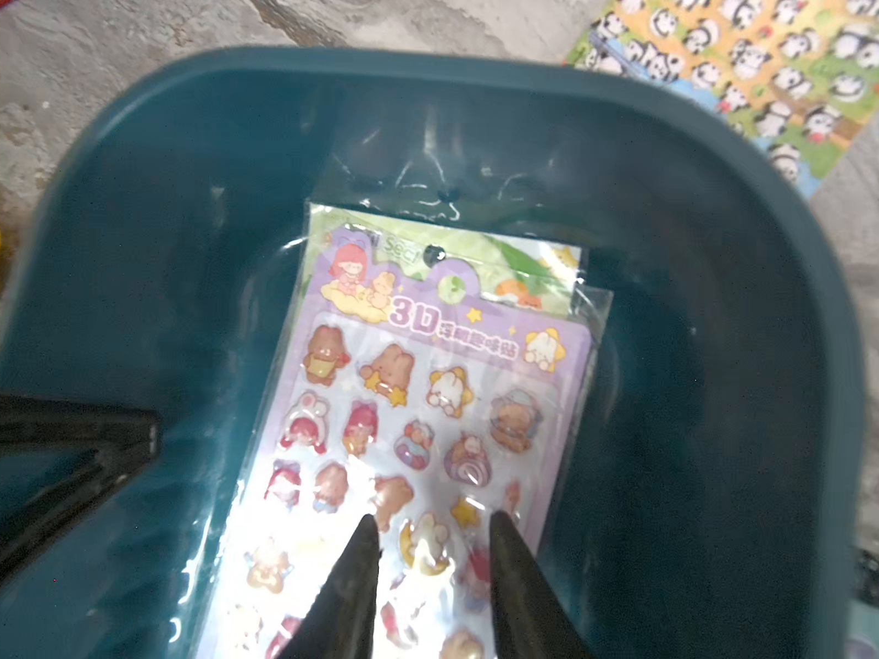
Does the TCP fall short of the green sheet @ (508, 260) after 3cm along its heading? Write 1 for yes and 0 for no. 1
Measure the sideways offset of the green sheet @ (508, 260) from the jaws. Roughly 2.2cm to the right.
